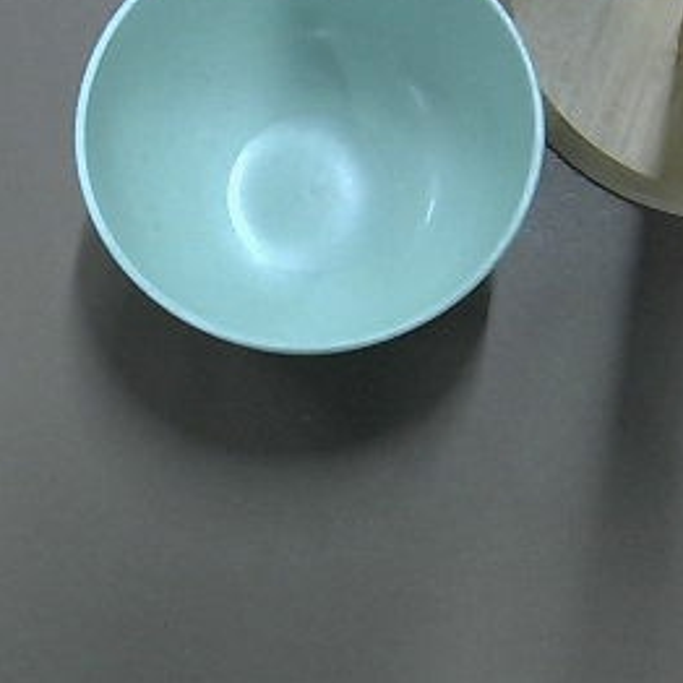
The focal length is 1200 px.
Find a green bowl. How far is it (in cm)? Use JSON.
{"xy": [308, 123], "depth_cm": 39.3}
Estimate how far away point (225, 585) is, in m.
0.375
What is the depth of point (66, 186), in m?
0.405
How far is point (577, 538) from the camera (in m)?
0.370
